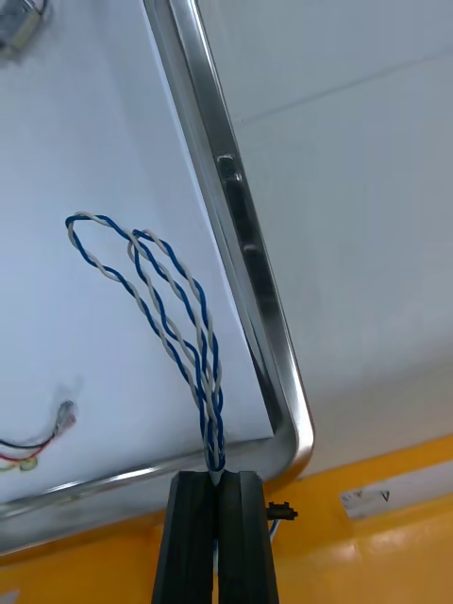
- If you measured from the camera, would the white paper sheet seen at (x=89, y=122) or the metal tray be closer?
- The white paper sheet is closer to the camera.
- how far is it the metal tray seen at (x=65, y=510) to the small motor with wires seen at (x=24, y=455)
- Best guess: 4 centimetres.
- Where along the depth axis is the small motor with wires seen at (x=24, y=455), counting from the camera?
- Depth: 24 centimetres.
